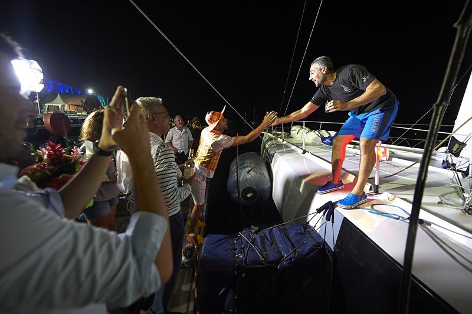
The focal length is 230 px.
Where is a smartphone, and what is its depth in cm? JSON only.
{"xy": [127, 100], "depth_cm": 89.6}
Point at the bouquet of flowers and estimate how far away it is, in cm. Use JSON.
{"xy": [53, 165], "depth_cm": 143.3}
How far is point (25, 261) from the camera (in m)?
0.589
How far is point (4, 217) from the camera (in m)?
0.595
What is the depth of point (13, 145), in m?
0.734
